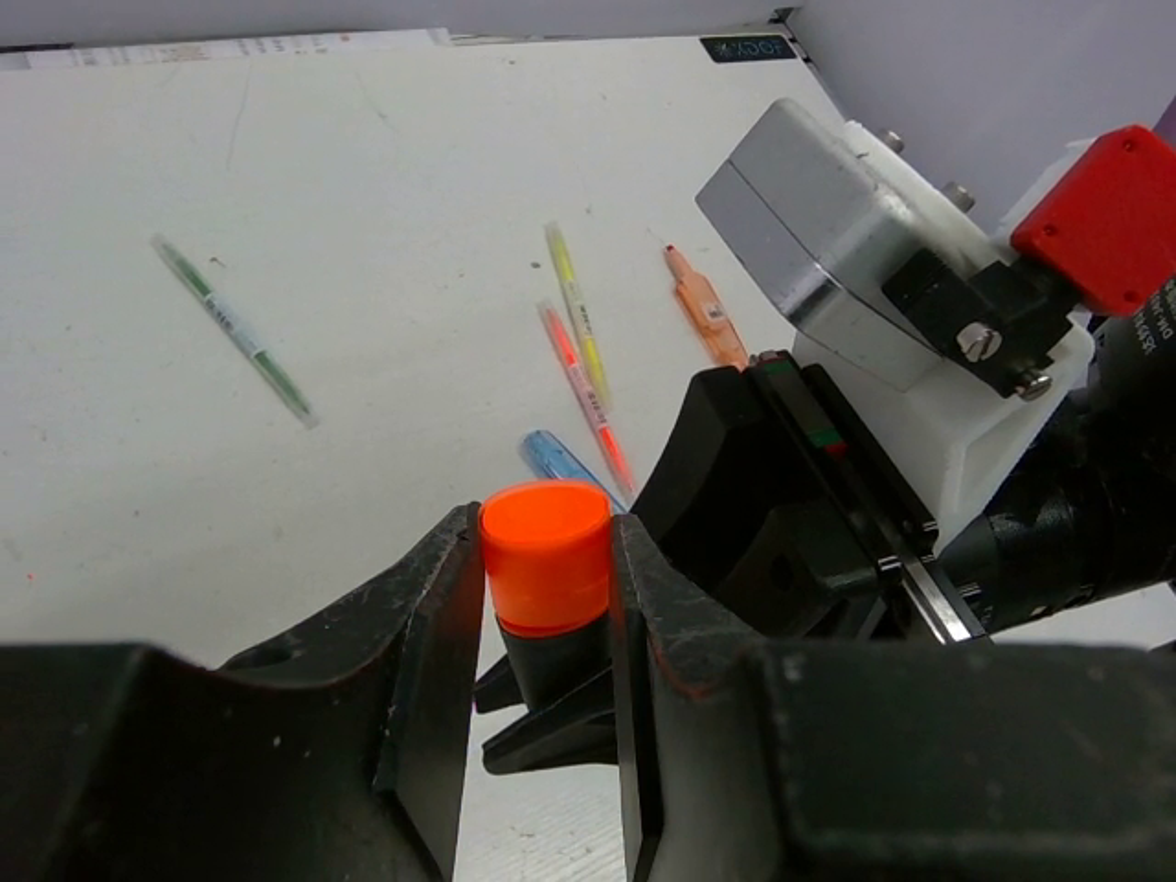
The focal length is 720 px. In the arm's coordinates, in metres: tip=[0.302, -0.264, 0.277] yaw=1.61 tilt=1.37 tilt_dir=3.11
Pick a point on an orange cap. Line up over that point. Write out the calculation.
Orange cap: at (544, 528)
Where the gripper would land: (548, 529)
Gap right in the image ≈ -0.004 m
Gap up in the image ≈ -0.005 m
Image right, in the arm's axes = (cos(yaw), sin(yaw)) = (cos(1.61), sin(1.61)) = (-0.039, 0.999)
Image up, in the arm's axes = (-sin(yaw), cos(yaw)) = (-0.999, -0.039)
Move = gap right · image right + gap up · image up = -0.004 · (-0.039, 0.999) + (-0.005) · (-0.999, -0.039) = (0.005, -0.004) m
Target = tip + move = (0.302, -0.264) + (0.005, -0.004) = (0.307, -0.268) m
Distance to move = √(0.005² + (-0.004)²) = 0.006 m
Lined up before moving (within 0.02 m)? 0.006 < 0.02, so yes
